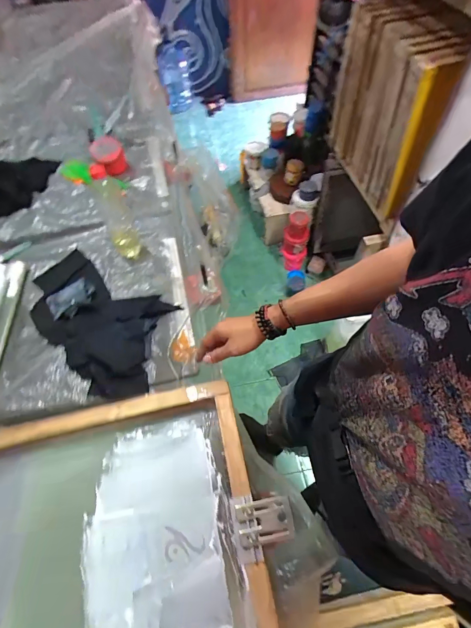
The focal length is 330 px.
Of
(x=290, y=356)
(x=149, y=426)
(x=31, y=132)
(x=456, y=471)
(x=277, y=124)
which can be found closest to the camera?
(x=456, y=471)

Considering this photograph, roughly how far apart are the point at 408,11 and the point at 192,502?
1.416 meters

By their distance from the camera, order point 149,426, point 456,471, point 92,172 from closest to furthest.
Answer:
point 456,471 → point 149,426 → point 92,172

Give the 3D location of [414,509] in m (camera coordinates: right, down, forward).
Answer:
(0.142, 0.155, 0.259)

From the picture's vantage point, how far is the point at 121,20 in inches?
62.24

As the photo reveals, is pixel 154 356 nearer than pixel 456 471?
No

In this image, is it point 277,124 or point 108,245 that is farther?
point 277,124

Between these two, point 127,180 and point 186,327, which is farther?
point 127,180

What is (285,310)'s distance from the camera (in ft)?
1.669

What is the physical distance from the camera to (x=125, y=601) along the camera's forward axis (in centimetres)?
46.5

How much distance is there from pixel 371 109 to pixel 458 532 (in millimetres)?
1328

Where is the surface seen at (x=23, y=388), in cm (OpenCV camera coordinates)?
(-41.9, 14.8, 64.3)

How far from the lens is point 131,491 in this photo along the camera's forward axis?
1.789 ft

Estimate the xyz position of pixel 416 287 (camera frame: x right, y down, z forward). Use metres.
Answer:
(0.138, -0.020, 0.248)

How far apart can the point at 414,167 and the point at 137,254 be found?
33.30 inches

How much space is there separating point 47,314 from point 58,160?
2.288ft

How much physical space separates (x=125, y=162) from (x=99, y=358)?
0.715 m

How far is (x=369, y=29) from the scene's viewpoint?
1.007 metres

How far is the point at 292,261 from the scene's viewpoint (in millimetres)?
1854

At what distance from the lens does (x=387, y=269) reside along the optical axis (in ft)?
1.490

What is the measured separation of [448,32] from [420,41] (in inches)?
3.36

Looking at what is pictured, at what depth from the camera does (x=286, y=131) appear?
190.7 centimetres

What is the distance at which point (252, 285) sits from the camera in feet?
5.965
